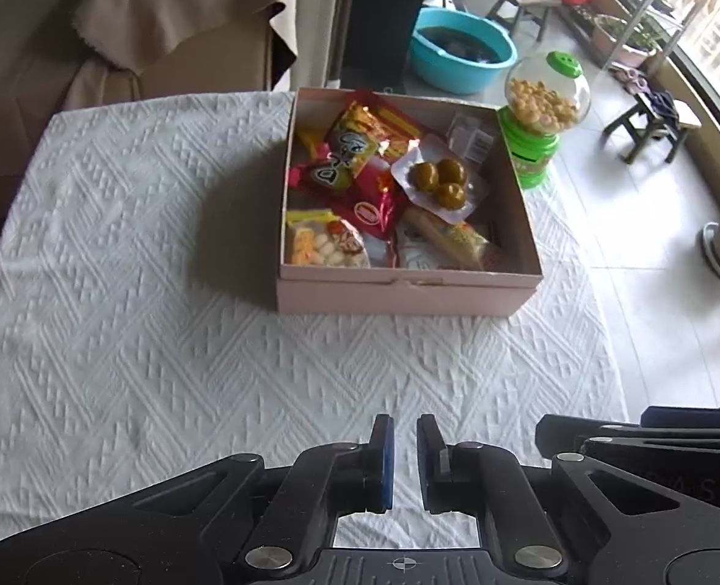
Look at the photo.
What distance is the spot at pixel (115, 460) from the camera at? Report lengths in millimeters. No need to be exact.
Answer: 289 mm or so.
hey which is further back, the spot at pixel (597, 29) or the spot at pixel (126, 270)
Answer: It's the spot at pixel (597, 29).
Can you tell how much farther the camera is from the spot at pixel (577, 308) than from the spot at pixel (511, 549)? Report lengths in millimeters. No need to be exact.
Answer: Looks like 345 mm.
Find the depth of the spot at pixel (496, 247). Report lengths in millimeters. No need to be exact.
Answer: I'd estimate 385 mm.
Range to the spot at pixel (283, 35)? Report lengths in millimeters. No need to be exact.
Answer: Roughly 616 mm.
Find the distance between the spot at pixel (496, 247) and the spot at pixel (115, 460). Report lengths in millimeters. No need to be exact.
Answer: Straight line: 357 mm.
